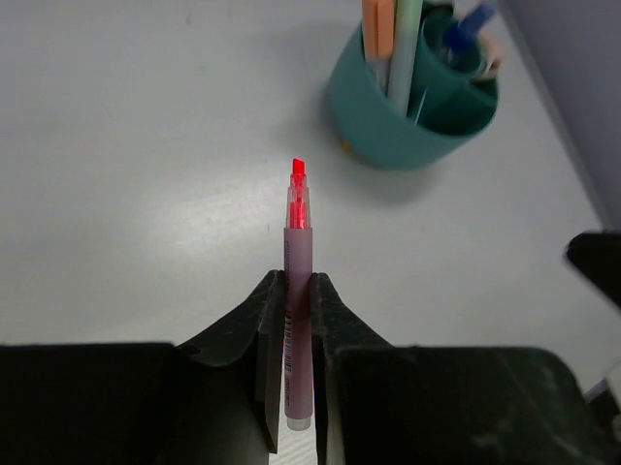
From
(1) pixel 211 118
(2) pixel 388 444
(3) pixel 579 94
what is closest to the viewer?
(2) pixel 388 444

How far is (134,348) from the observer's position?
0.034 meters

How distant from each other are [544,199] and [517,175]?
48 mm

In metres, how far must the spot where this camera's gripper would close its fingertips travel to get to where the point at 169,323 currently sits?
0.179

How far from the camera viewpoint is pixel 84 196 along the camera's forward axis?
0.947 ft

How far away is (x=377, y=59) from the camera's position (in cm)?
29.6

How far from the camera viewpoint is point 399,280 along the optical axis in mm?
369

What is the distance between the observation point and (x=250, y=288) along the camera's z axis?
1.037ft

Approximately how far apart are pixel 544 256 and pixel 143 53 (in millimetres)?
480

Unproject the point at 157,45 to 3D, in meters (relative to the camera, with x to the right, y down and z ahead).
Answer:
(-0.141, -0.175, 0.341)

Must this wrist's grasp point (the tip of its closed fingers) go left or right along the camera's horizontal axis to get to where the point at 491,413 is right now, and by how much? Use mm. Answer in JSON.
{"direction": "right", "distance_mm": 20}

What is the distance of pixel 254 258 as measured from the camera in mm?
324

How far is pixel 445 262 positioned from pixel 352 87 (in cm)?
20.0

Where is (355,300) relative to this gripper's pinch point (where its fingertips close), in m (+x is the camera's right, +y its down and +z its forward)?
(0.045, 0.041, 0.198)

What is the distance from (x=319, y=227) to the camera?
0.353 meters

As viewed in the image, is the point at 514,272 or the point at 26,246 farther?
the point at 514,272

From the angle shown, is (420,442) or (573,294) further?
(573,294)

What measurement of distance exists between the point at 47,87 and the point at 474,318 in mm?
439

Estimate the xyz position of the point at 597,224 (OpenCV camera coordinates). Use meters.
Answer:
(0.378, -0.018, 0.499)

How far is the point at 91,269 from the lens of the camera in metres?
0.278

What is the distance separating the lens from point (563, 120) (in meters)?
0.566

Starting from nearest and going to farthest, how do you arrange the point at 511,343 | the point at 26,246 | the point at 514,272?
the point at 26,246 → the point at 511,343 → the point at 514,272

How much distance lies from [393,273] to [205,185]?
7.60 inches

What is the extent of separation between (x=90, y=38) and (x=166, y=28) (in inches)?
2.56

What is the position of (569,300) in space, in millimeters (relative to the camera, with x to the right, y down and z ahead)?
(303, 74, 445)

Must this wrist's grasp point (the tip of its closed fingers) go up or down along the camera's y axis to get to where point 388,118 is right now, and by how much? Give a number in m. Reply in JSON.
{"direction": "up", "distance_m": 0.113}

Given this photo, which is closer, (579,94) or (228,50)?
(228,50)
